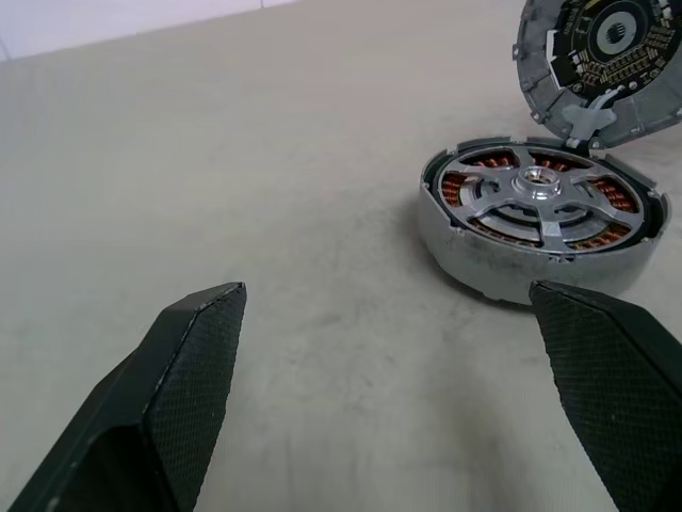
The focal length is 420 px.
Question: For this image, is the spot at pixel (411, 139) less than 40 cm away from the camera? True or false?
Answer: true

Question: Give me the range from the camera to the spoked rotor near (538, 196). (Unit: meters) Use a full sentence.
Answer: In this image, the depth of the spoked rotor near (538, 196) is roughly 0.167 m.

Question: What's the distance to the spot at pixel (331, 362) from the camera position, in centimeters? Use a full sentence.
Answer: The camera sees the spot at pixel (331, 362) at a depth of 14.2 cm.

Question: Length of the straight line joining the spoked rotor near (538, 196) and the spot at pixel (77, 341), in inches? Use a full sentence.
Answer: In the real scene, the spoked rotor near (538, 196) and the spot at pixel (77, 341) are separated by 7.2 in, point to point.

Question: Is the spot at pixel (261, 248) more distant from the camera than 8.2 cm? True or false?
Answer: true

